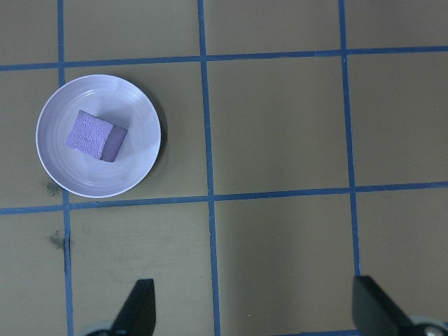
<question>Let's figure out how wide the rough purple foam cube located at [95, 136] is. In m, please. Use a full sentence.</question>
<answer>Width-wise, the rough purple foam cube located at [95, 136] comes in at 0.053 meters.</answer>
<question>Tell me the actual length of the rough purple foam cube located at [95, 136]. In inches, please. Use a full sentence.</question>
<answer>The estimate for the length of the rough purple foam cube located at [95, 136] is 3.0 inches.</answer>
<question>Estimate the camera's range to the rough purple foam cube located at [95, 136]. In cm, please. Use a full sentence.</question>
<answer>Along the camera's viewing axis, the rough purple foam cube located at [95, 136] is 46.9 centimeters out.</answer>
